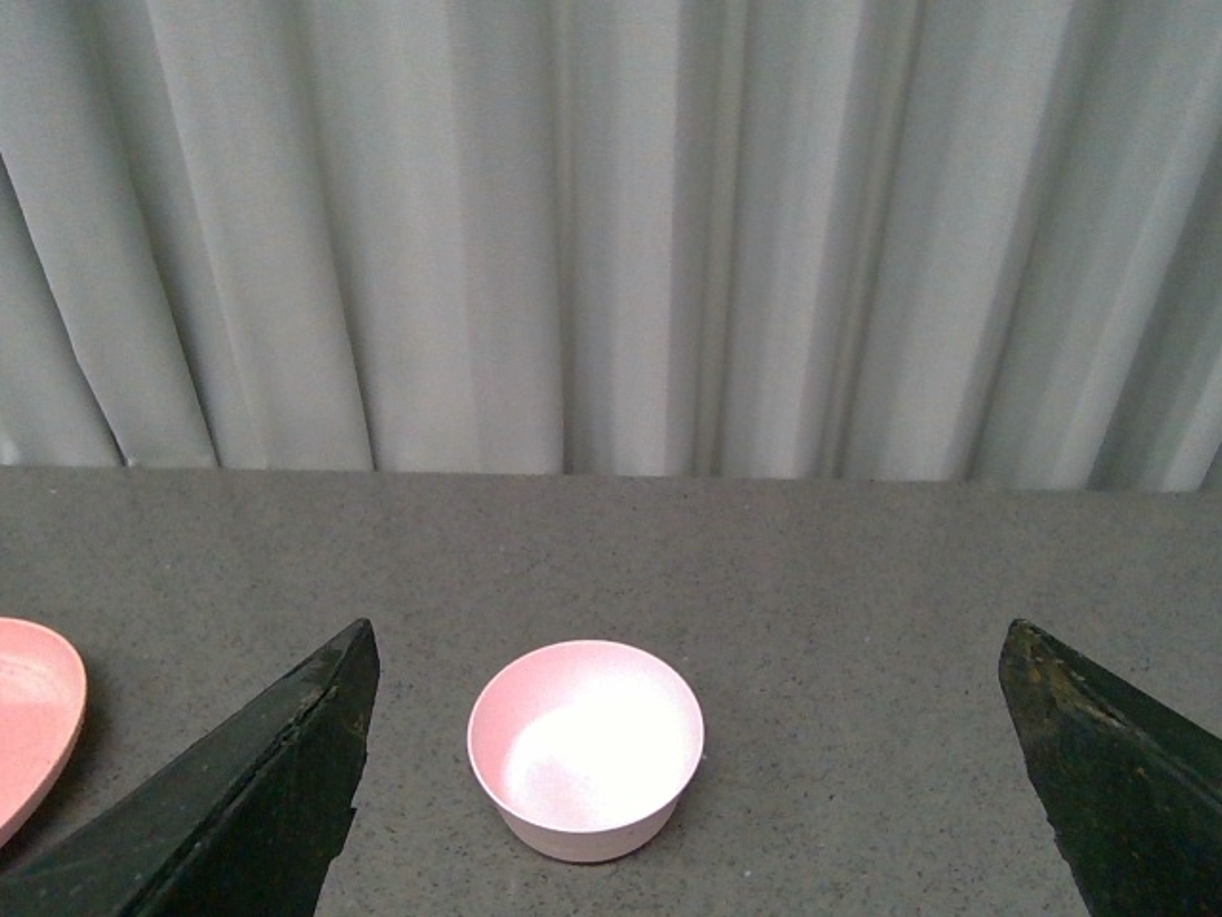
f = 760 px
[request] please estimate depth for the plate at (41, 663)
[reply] The depth is 46.6 centimeters.
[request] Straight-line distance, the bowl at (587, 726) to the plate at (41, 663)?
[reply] Roughly 34.1 centimeters.
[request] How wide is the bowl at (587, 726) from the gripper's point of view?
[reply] roughly 11.8 centimeters
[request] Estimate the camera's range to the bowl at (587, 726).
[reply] Looks like 44.4 centimeters.
